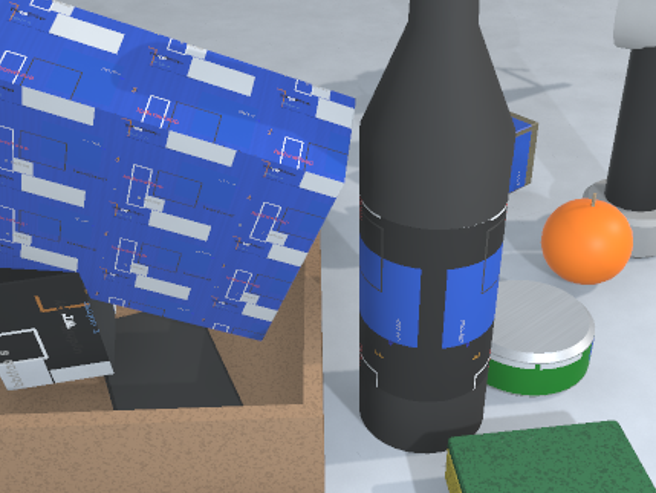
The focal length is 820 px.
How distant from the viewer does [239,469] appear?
0.407 meters

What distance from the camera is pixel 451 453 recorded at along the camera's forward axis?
1.401ft

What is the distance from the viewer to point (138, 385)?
0.507 metres

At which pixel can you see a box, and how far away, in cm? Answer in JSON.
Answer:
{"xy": [97, 150], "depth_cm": 37.2}

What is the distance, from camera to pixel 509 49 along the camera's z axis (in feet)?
3.412

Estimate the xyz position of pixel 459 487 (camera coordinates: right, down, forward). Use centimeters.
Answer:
(6.7, 12.3, 41.6)

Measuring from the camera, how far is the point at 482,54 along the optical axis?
368 millimetres

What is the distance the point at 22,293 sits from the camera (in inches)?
18.07

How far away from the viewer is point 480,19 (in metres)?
1.148

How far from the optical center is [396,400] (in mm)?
452

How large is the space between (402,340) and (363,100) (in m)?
0.523

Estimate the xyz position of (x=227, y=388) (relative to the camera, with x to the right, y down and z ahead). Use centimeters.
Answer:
(-6.1, 8.6, 50.2)

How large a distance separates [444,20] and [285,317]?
0.275 meters
